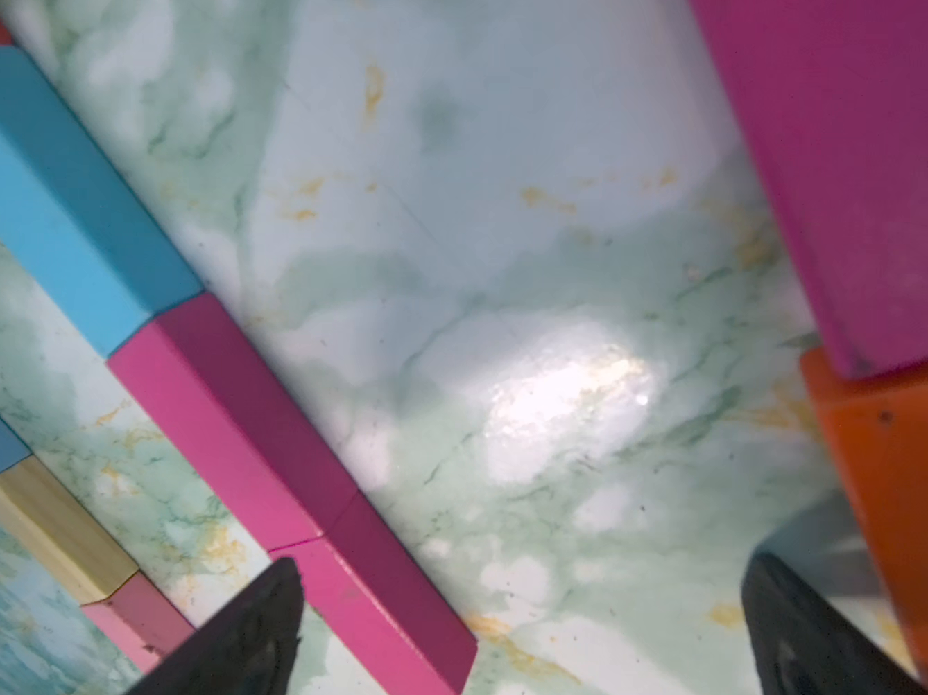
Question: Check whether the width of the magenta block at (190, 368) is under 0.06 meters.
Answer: yes

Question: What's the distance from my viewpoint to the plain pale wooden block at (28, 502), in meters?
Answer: 0.177 meters

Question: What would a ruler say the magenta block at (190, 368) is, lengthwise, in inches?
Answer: 2.3 inches

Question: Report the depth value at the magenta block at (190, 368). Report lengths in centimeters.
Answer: 10.2 centimeters

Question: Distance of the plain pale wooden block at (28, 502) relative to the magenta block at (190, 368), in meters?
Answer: 0.147 meters

